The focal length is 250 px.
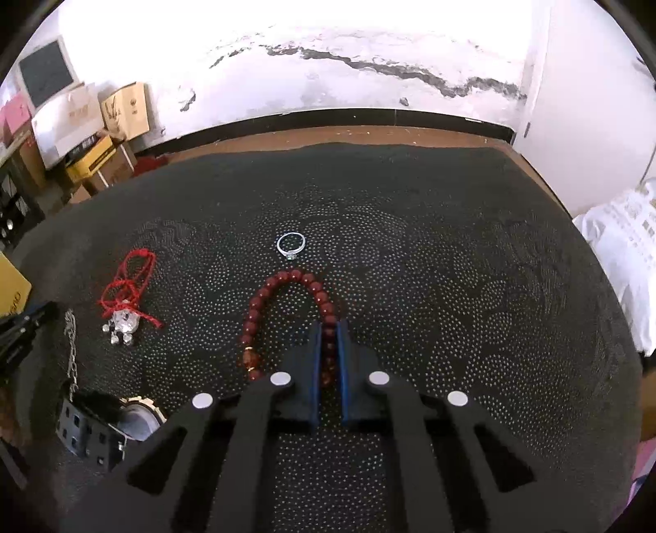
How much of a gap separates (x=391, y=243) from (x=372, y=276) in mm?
30

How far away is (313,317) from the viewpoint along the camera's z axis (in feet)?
0.444

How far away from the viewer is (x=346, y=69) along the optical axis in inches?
38.76

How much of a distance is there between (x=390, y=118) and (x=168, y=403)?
1.488m

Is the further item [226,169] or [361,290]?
[226,169]

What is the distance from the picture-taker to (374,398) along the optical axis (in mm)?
73

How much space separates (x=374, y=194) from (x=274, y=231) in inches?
3.30

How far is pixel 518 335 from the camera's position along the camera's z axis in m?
0.117

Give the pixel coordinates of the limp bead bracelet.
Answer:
(287, 316)

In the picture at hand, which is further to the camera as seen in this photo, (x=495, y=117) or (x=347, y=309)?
(x=495, y=117)

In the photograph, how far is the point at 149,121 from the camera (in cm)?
107.7

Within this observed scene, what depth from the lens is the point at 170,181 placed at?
0.776 ft

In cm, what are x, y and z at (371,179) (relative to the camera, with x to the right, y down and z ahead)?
(3.6, -7.7, 20.5)

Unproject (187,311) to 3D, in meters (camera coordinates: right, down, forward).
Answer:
(-0.090, 0.027, 0.140)

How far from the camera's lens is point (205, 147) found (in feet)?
4.166

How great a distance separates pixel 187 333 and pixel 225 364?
34 mm

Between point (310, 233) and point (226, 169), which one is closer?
point (310, 233)

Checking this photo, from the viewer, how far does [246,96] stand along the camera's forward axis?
108.0cm
